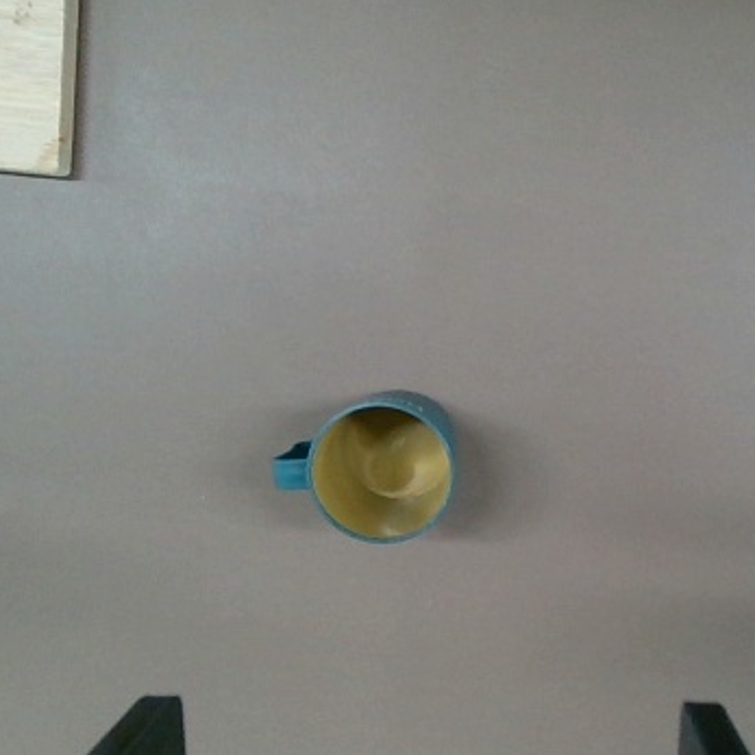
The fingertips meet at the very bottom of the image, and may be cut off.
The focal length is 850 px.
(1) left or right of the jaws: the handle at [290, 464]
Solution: left
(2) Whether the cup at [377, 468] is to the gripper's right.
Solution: no
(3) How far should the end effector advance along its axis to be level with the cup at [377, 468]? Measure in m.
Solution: ~0.405 meters
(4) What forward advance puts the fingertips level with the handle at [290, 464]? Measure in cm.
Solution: ~32.7 centimeters
